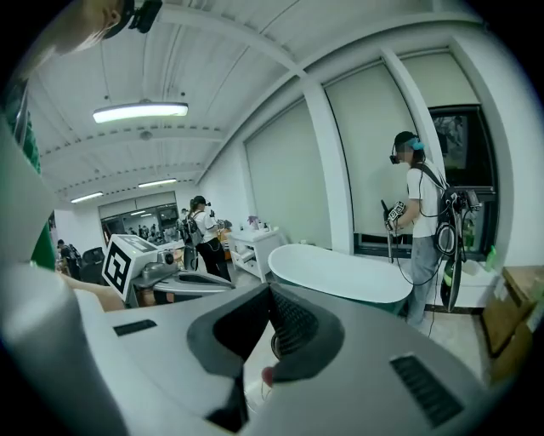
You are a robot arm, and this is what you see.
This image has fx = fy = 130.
How much farther pixel (253,248) is than pixel (326,254) from the camera: 0.39 meters.
The vector from pixel (253,248) to pixel (326,254) has a length of 0.93 meters.
The distance from the camera to pixel (326,206) comes out to 1.47 meters.
The real-world distance between pixel (287,265) and pixel (290,105) is approximately 2.09 meters.
Comparing how far pixel (290,105) and pixel (365,149) are from the camera, the nearer is pixel (365,149).
